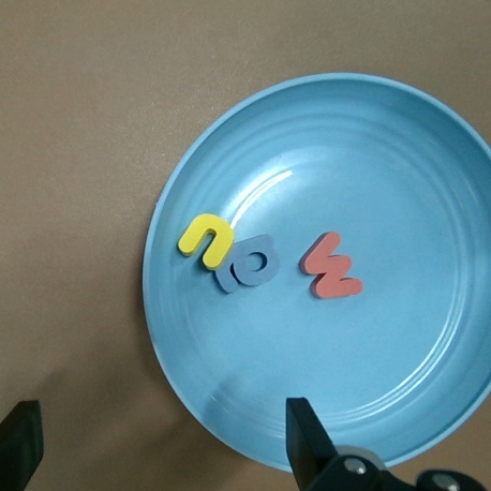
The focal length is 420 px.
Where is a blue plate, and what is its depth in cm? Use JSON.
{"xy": [351, 154], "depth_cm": 21.8}
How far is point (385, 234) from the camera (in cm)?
22.3
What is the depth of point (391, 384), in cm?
22.5
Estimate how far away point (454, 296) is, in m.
0.23
